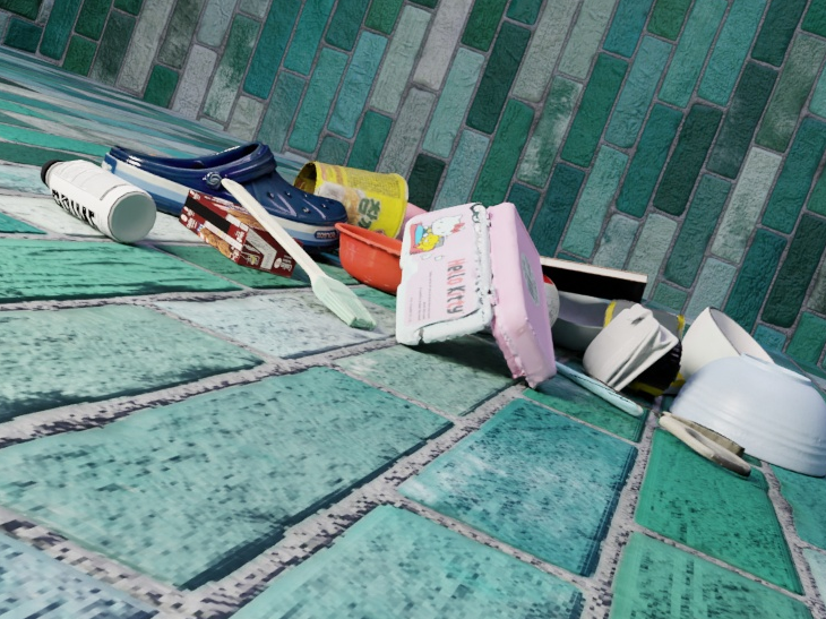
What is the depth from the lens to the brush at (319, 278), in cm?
82.9
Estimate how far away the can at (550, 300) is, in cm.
99.9
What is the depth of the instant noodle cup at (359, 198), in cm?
117.6
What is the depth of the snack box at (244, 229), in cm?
91.0
